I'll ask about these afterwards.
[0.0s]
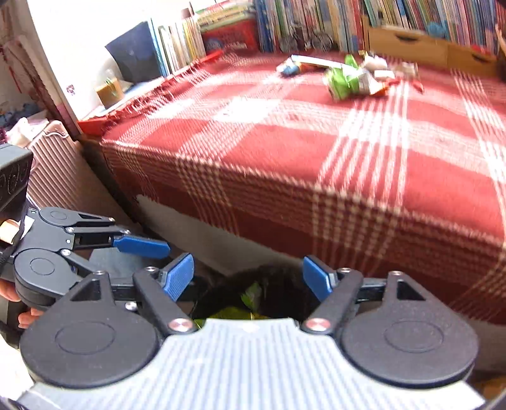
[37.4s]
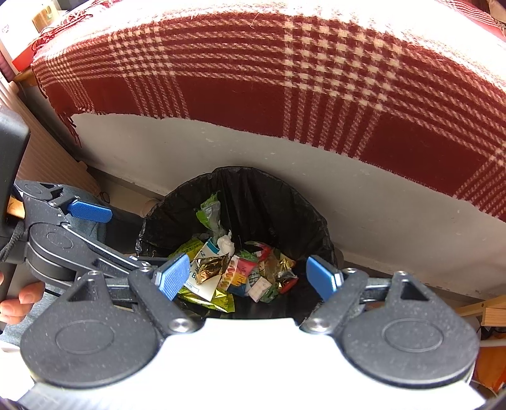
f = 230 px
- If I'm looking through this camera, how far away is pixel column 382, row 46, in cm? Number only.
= 11.7
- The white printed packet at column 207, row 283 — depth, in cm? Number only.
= 37.6
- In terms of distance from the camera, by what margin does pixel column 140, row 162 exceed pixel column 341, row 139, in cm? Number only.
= 39.2
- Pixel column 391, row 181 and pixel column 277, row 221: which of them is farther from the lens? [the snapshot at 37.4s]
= pixel column 277, row 221
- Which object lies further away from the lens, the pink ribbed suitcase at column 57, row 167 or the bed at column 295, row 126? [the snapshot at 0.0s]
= pink ribbed suitcase
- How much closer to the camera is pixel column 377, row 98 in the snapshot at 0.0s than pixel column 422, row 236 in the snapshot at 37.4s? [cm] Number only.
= 4.8
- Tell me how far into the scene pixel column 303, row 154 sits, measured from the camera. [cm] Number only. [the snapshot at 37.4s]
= 32.9
